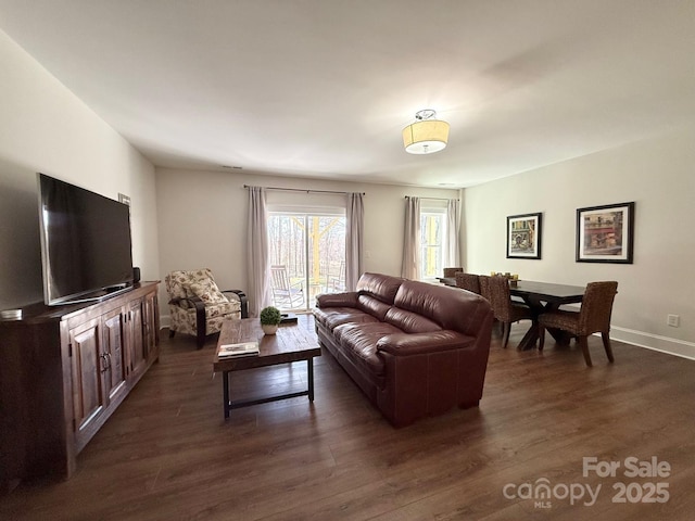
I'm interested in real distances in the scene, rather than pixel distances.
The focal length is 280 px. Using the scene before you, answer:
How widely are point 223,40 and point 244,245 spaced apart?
11.7 ft

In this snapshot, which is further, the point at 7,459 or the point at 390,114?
the point at 390,114

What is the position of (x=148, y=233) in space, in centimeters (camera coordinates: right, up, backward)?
(-288, 38, -411)

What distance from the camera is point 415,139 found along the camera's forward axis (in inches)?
101

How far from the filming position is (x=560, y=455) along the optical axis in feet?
5.80

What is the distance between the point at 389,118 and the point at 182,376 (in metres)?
3.30

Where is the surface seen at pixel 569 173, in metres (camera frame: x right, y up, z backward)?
(3.37, 1.33, -4.32)

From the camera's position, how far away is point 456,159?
4266mm

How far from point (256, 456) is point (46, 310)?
1526 millimetres

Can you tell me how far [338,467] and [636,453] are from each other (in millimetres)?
1867

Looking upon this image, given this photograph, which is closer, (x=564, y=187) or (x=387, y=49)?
(x=387, y=49)

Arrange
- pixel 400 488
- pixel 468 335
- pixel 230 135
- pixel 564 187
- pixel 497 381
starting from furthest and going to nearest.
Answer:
pixel 564 187, pixel 230 135, pixel 497 381, pixel 468 335, pixel 400 488

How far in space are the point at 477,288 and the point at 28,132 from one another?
183 inches

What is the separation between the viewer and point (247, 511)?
1400 mm

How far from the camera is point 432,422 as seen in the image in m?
2.09

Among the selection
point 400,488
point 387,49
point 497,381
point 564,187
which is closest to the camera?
point 400,488

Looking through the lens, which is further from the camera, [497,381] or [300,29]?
[497,381]

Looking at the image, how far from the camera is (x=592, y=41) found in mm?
1795

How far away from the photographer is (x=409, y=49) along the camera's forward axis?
1852 millimetres

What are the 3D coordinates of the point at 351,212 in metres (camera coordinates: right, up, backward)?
(0.07, 0.95, -5.58)

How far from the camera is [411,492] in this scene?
150cm

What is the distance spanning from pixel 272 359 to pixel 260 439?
1.67 feet

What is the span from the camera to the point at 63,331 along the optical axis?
5.18 ft
